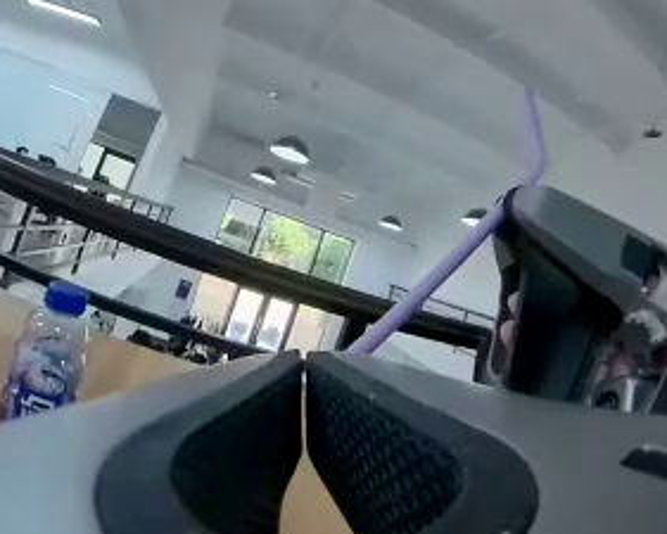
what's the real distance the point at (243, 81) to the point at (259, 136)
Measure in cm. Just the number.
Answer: 116
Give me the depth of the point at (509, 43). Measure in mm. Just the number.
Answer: 3206
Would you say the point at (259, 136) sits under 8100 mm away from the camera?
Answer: yes
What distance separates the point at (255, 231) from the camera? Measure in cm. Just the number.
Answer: 638
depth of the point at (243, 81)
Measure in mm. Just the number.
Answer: 5352
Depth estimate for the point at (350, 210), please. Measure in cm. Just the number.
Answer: 683
